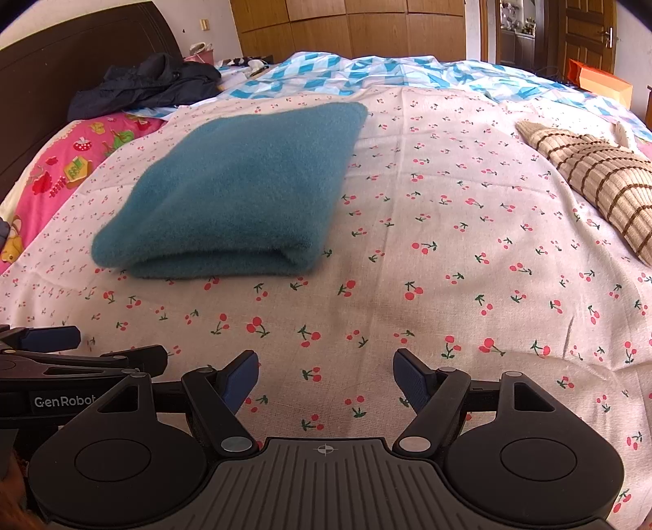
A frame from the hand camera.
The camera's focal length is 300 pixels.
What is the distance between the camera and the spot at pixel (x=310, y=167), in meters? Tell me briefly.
The range from the camera to the spot at pixel (x=310, y=167) is 0.225 m.
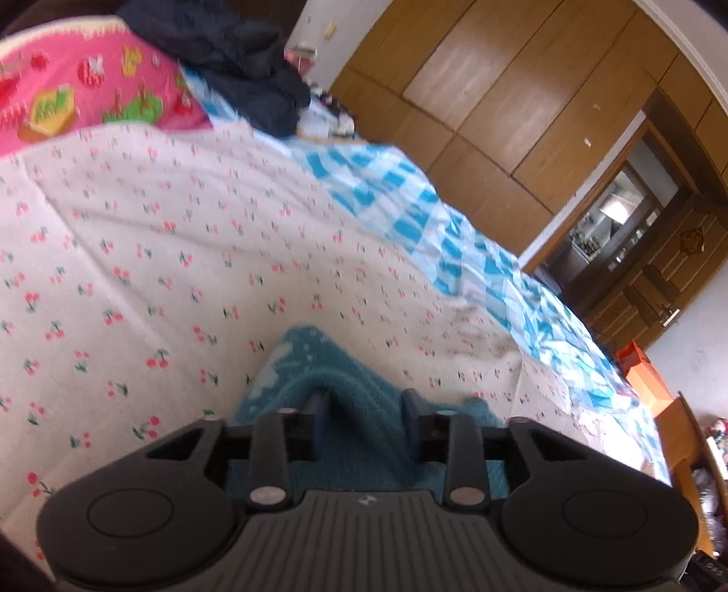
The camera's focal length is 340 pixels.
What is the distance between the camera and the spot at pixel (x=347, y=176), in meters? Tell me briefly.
The range from the camera to the spot at pixel (x=347, y=176) is 0.627 m.
